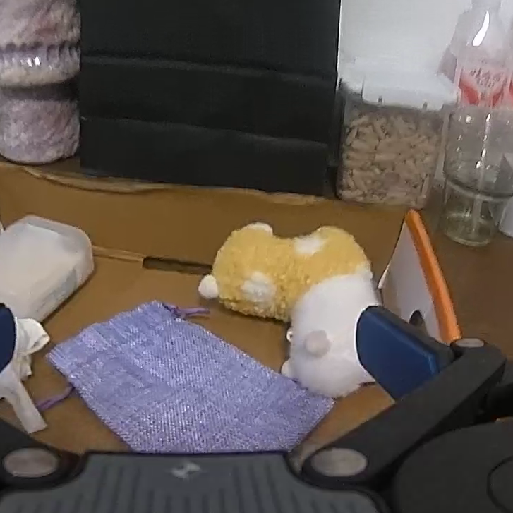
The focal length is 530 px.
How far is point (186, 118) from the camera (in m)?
0.516
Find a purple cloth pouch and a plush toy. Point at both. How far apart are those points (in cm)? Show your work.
Purple cloth pouch: pixel (169, 387), depth ≈ 28.2 cm
Plush toy: pixel (262, 272), depth ≈ 32.8 cm
Difference in the image plane ≈ 8.2 cm
Depth difference = 32.8 - 28.2 = 4.6 cm
Distance = √(difference in the image plane² + depth difference²) = √(8.2² + 4.6²) = 9.4 cm
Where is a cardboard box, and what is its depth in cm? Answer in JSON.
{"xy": [157, 237], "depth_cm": 40.1}
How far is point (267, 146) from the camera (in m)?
0.502
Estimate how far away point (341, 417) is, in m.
0.265
